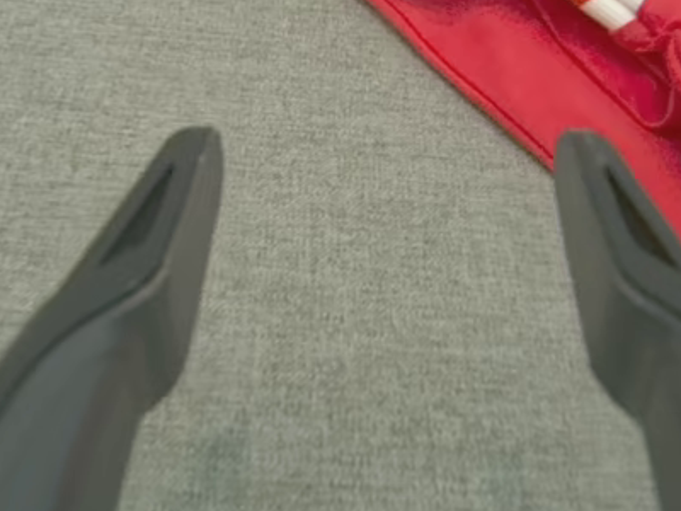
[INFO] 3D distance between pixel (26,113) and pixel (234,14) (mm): 59
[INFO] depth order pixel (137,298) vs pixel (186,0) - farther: pixel (186,0)
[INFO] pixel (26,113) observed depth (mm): 184
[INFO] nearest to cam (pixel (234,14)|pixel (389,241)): pixel (389,241)
